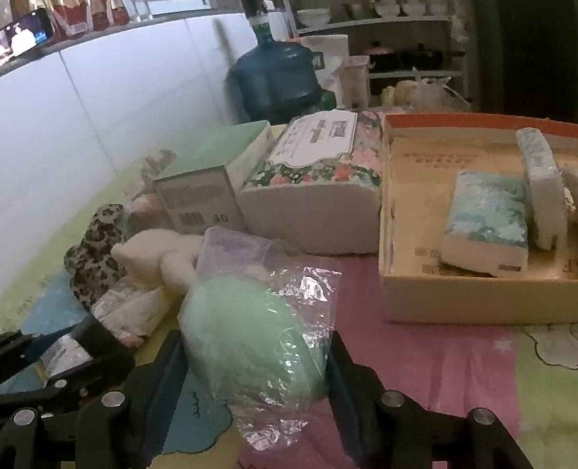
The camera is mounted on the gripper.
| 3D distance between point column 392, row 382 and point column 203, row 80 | 878 millimetres |
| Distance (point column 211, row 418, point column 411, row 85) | 1244 millimetres |
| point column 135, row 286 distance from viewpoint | 184 millimetres |
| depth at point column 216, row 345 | 94 millimetres |
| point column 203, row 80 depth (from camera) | 791 millimetres |
